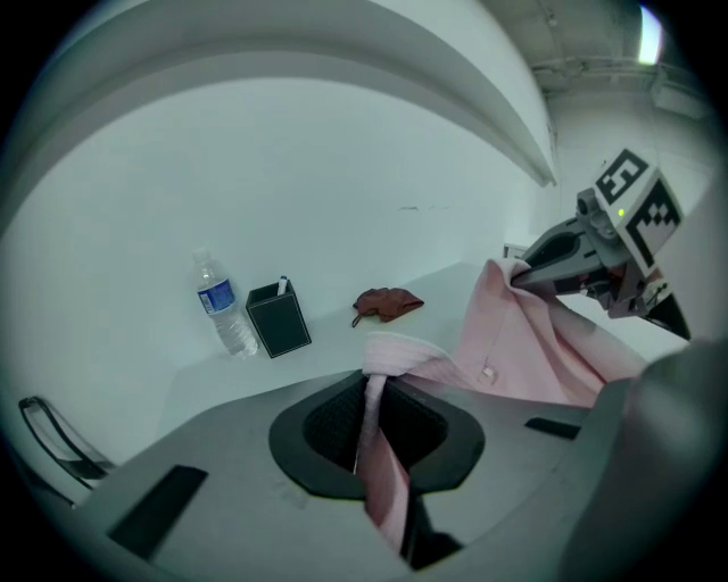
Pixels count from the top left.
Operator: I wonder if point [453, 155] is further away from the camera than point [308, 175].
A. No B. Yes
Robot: B. Yes
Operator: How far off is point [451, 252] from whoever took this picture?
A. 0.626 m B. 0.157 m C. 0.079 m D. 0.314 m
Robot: A. 0.626 m
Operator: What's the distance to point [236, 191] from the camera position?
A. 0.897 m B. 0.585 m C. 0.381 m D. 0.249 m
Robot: D. 0.249 m
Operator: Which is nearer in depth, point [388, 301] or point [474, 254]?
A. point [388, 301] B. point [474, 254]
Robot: A. point [388, 301]
